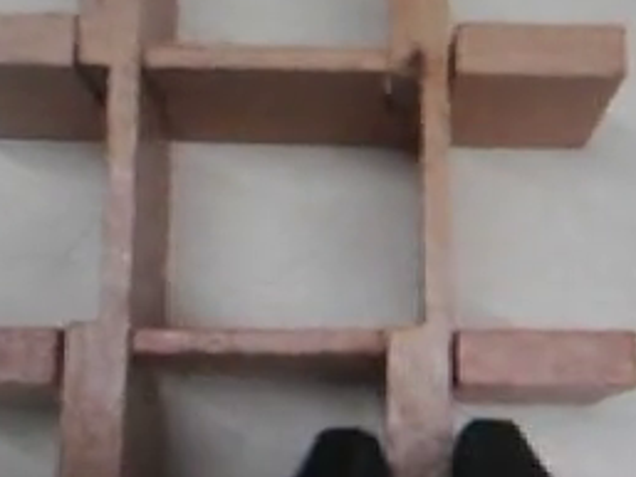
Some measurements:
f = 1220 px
How far is the spot at 337,381 from where the picture was taken?
Answer: 13.8 cm.
How far is the wooden lattice puzzle at pixel 273,65 from where the picture was taken?
Answer: 12.1 cm.
How far is the spot at 498,260 from where the picture was taken?
Answer: 14.4 cm.
How far is the spot at 23,431 from where the picture was taken?
Answer: 14.1 cm.
How far is the spot at 278,295 from where the picture was taken?
Answer: 14.4 cm.
How far is the spot at 134,255 from where the picture was taken?
Answer: 11.6 cm.
closest to cam between the spot at 35,233 and the spot at 439,413?
Answer: The spot at 439,413.
